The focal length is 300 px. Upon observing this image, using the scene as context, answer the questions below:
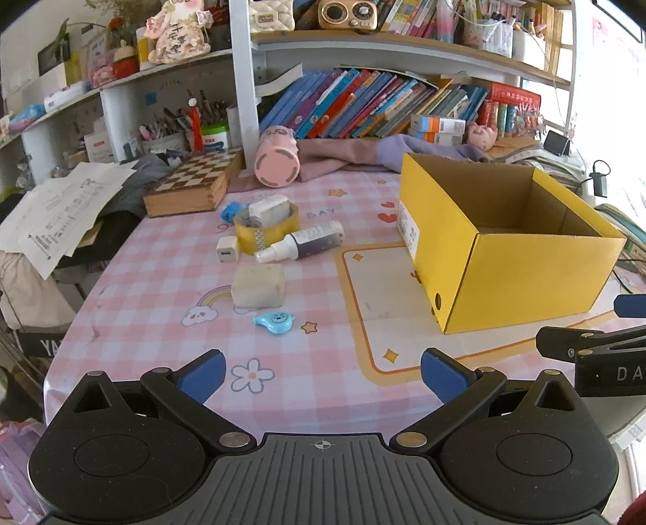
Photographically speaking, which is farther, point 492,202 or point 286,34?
point 286,34

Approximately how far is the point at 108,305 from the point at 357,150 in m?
0.561

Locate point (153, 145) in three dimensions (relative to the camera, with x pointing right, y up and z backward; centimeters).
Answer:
(-50.7, 39.5, -72.5)

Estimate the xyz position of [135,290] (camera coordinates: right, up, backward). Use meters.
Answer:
(-0.256, -0.015, -0.349)

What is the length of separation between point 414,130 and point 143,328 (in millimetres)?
732

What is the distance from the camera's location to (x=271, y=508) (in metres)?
0.041

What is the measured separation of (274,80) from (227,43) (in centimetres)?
16.9

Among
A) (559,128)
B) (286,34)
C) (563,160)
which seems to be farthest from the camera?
(559,128)

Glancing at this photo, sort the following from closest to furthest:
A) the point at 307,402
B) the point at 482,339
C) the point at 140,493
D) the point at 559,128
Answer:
1. the point at 140,493
2. the point at 307,402
3. the point at 482,339
4. the point at 559,128

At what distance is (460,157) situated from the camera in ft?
2.207

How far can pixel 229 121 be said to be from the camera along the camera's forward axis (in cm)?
67.0

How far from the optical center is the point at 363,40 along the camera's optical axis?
57.0cm

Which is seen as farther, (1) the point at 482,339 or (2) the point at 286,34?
(2) the point at 286,34

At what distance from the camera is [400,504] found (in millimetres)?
42

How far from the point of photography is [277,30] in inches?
19.38

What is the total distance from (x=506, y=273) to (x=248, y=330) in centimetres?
25.9

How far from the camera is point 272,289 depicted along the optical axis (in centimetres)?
31.1

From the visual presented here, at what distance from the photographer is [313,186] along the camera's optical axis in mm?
580

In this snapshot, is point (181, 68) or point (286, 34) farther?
point (181, 68)

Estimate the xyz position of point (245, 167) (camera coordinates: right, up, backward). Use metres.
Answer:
(-0.197, 0.274, -0.694)

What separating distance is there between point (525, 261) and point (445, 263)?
80 millimetres

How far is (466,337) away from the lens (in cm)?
28.3

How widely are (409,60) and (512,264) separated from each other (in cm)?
84.4
